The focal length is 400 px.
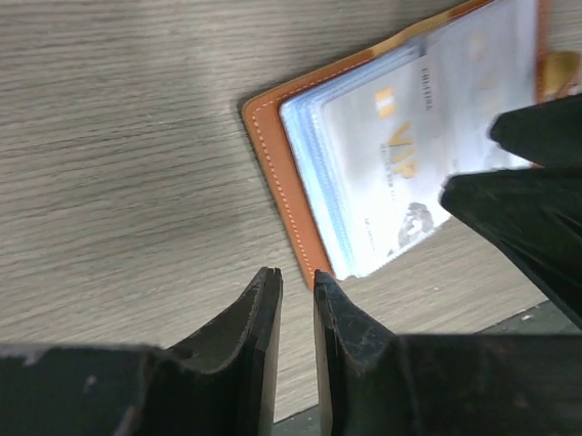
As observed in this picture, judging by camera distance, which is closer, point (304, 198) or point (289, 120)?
point (289, 120)

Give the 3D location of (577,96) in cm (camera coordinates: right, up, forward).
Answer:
(11.1, 4.7, 15.1)

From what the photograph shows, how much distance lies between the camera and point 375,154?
175mm

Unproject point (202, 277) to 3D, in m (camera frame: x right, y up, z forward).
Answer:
(-0.039, -0.026, 0.176)

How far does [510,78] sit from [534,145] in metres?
0.04

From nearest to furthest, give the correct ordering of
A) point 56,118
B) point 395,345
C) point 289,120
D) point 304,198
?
point 395,345 → point 56,118 → point 289,120 → point 304,198

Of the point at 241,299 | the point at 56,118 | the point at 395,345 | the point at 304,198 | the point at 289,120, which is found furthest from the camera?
the point at 304,198

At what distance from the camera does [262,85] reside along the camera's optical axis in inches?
6.06

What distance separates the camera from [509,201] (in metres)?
0.13

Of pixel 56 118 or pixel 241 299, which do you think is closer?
pixel 241 299

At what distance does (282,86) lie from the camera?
0.15 m

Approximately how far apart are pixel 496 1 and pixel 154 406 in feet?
0.70

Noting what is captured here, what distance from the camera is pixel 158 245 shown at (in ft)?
0.53

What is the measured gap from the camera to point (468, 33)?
175 millimetres

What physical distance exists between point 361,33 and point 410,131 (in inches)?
1.83

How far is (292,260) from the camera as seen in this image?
0.19 m

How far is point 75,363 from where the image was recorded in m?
0.03

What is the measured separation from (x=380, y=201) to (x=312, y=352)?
0.315ft

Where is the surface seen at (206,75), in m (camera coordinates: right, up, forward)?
(-0.030, 0.051, 0.144)

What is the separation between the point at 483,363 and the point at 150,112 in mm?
136

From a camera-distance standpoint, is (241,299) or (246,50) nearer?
(241,299)

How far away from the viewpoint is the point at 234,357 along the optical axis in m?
0.06

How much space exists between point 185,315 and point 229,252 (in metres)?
0.04
